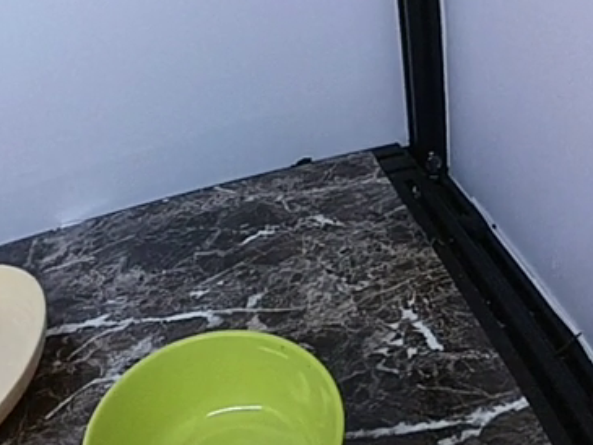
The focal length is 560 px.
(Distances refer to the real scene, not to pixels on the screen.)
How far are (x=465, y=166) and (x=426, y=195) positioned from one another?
59 mm

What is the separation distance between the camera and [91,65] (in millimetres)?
447

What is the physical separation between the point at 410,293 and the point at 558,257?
10.5 centimetres

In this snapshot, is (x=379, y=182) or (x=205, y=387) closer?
(x=205, y=387)

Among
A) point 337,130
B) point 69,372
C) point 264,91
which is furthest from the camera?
point 337,130

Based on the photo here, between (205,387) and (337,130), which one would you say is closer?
(205,387)

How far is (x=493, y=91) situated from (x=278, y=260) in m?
0.20

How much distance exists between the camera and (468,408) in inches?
10.12

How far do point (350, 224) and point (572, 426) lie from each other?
214 mm

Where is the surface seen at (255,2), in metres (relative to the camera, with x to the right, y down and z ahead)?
(-0.036, -0.186, 0.447)

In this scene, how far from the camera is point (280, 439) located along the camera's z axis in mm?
245

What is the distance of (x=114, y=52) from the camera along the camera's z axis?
1.462ft

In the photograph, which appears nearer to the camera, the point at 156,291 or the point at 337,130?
the point at 156,291

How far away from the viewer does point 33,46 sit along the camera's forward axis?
0.43 metres

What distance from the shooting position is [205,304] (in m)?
0.36

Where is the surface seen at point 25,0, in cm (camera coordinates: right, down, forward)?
(-22.8, -18.7, 40.6)

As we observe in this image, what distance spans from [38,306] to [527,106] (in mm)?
353

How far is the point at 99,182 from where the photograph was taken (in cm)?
50.3

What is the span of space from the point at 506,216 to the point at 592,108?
0.15 meters

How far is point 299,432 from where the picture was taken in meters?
0.24

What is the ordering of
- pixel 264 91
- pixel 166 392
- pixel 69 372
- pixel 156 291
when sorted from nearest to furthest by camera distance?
pixel 166 392 → pixel 69 372 → pixel 156 291 → pixel 264 91

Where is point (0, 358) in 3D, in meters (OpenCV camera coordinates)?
(-0.203, 0.089, 0.337)

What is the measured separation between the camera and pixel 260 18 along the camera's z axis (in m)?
0.46
